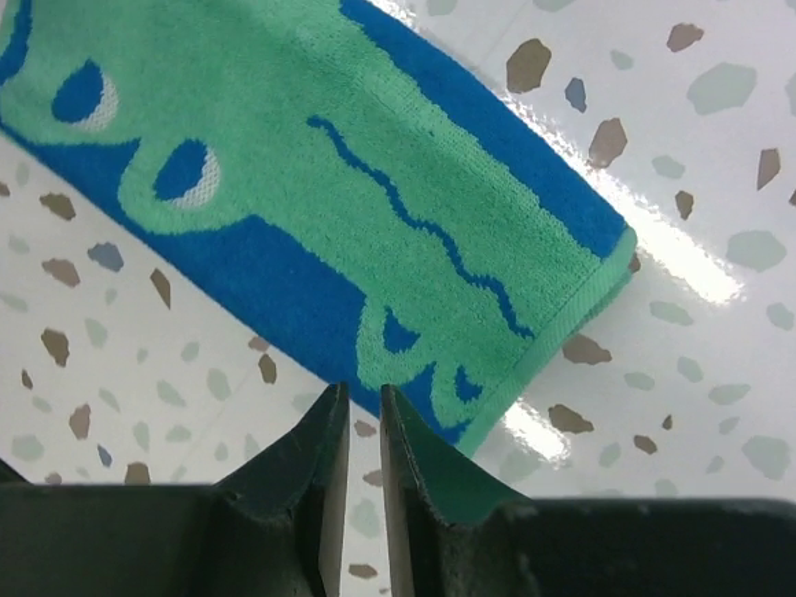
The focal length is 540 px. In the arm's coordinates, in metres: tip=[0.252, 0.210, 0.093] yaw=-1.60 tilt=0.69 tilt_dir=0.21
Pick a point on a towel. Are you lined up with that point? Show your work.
Towel: pixel (291, 146)
Where the gripper would land if lowered vertically: (396, 346)
Error right in the image ≈ -0.040 m
Error up in the image ≈ 0.075 m
Image right, in the arm's axes = (cos(yaw), sin(yaw)) = (cos(-1.60), sin(-1.60)) = (-0.029, -1.000)
Image up, in the arm's axes = (-sin(yaw), cos(yaw)) = (1.000, -0.029)
Move = error right · image right + error up · image up = -0.040 · (-0.029, -1.000) + 0.075 · (1.000, -0.029) = (0.076, 0.038) m
Target = tip + move = (0.252, 0.210) + (0.076, 0.038) = (0.328, 0.248) m
Length of the move = √(0.076² + 0.038²) = 0.085 m
Lined up (within 0.02 m)? 0.085 ≥ 0.02, so no
